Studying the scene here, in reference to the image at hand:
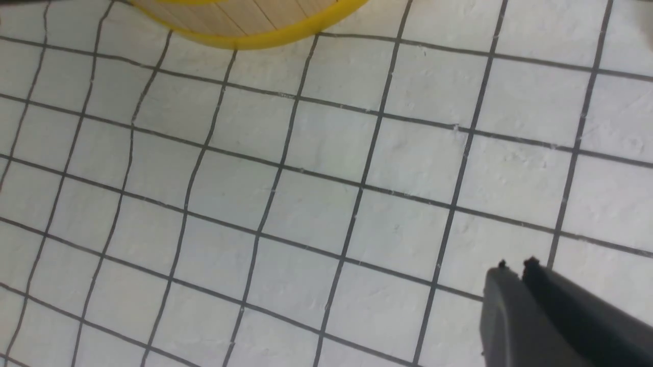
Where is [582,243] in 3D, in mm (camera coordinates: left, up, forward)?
(-113, -24, 214)

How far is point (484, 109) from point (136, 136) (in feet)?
0.674

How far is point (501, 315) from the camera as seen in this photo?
0.090 m

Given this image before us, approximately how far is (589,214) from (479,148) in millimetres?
58

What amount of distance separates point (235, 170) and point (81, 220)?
0.107 meters

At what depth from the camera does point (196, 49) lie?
28.4 centimetres

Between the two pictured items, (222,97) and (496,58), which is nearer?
(496,58)

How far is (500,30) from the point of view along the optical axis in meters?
0.238

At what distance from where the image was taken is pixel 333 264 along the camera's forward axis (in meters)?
0.244

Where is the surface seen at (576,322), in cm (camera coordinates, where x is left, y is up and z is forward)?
(-4.4, -2.4, 8.6)

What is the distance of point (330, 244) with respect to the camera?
0.805 ft

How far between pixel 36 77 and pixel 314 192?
21.5 cm

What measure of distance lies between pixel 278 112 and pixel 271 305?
107 millimetres

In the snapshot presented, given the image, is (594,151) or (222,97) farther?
(222,97)

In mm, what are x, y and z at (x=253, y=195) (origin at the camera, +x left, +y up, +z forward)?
(47, -2, 261)

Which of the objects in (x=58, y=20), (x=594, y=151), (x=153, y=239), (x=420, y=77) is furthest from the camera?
(x=58, y=20)

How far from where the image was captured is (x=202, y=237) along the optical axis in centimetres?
26.6

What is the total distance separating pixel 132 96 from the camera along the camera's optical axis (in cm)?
29.1

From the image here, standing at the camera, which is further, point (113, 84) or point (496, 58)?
point (113, 84)

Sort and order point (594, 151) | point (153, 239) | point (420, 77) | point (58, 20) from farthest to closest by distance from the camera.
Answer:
1. point (58, 20)
2. point (153, 239)
3. point (420, 77)
4. point (594, 151)

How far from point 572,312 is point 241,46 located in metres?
0.236

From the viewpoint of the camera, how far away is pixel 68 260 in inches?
11.34

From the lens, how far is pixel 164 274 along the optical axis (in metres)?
0.269
